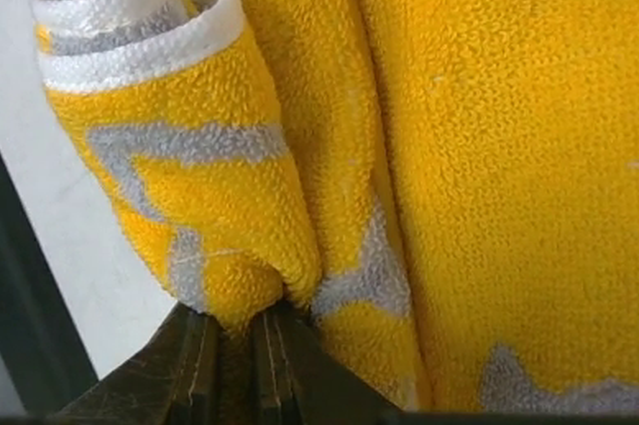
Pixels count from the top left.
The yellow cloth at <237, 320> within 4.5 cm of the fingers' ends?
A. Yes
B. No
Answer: A
